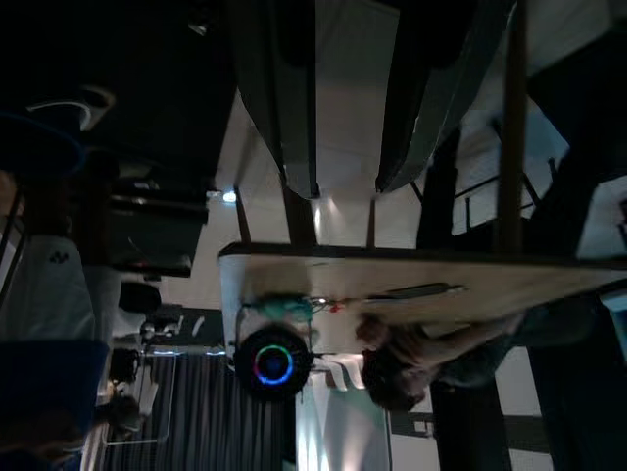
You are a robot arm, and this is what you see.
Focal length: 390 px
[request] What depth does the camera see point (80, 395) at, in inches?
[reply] 38.3 inches
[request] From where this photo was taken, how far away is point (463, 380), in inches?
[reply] 46.5 inches
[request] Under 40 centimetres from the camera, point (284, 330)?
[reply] no
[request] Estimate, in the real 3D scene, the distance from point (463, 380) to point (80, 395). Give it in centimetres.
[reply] 105.2 centimetres
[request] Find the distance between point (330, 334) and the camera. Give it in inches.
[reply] 40.1 inches
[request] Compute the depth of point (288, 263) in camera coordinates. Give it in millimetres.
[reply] 462 millimetres
